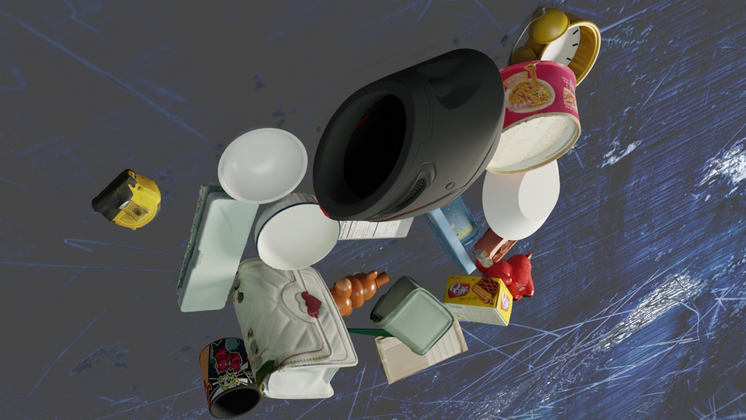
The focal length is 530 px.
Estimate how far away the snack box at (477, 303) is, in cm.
100.4
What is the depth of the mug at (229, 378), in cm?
88.3
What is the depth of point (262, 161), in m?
0.645
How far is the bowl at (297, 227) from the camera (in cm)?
74.0
